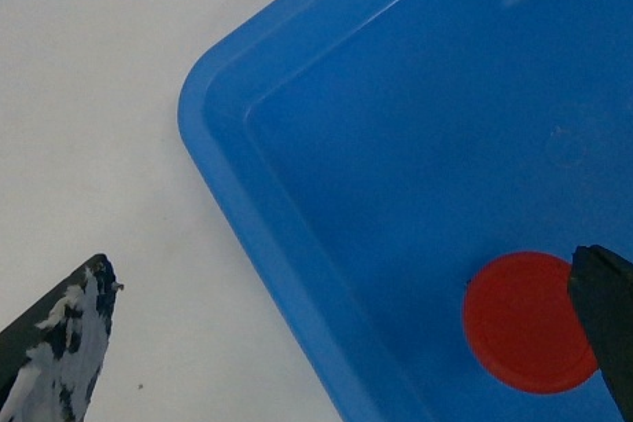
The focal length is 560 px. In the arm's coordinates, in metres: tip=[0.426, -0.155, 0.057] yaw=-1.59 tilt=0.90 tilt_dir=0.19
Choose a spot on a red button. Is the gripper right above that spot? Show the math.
Red button: at (525, 333)
Spot straight below the gripper: (415, 310)
Error right in the picture ≈ 0.035 m
Error up in the picture ≈ -0.011 m
Picture right, in the arm's axes = (cos(yaw), sin(yaw)) = (cos(-1.59), sin(-1.59)) = (-0.019, -1.000)
Picture up, in the arm's axes = (-sin(yaw), cos(yaw)) = (1.000, -0.019)
Move = error right · picture right + error up · picture up = 0.035 · (-0.019, -1.000) + (-0.011) · (1.000, -0.019) = (-0.012, -0.035) m
New position = tip + move = (0.426, -0.155) + (-0.012, -0.035) = (0.414, -0.190) m
Length of the move = √((-0.012)² + (-0.035)²) = 0.037 m
Lined up (within 0.02 m)? 0.037 ≥ 0.02, so no
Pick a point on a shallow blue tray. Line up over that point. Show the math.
Shallow blue tray: at (420, 118)
Spot straight below the gripper: (415, 310)
Error right in the picture ≈ 0.009 m
Error up in the picture ≈ 0.085 m
Picture right, in the arm's axes = (cos(yaw), sin(yaw)) = (cos(-1.59), sin(-1.59)) = (-0.019, -1.000)
Picture up, in the arm's axes = (-sin(yaw), cos(yaw)) = (1.000, -0.019)
Move = error right · picture right + error up · picture up = 0.009 · (-0.019, -1.000) + 0.085 · (1.000, -0.019) = (0.085, -0.011) m
New position = tip + move = (0.426, -0.155) + (0.085, -0.011) = (0.511, -0.166) m
Length of the move = √(0.085² + (-0.011)²) = 0.086 m
Lined up before moving (within 0.02 m)? 0.086 ≥ 0.02, so no
